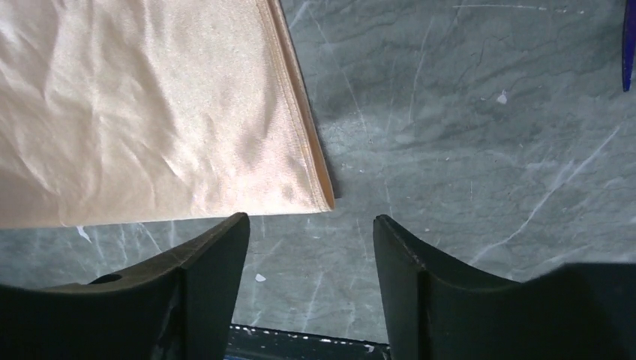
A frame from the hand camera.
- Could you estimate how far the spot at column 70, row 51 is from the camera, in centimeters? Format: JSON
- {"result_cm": 19.3}
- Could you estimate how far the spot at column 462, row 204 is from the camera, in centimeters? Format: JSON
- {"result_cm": 18.6}
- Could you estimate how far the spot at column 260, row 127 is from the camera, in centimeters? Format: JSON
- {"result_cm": 18.8}
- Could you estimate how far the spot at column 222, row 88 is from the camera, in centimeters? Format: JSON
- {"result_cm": 18.2}
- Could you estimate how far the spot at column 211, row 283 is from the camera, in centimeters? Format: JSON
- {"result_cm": 10.2}
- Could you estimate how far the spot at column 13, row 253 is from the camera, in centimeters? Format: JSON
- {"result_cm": 35.9}
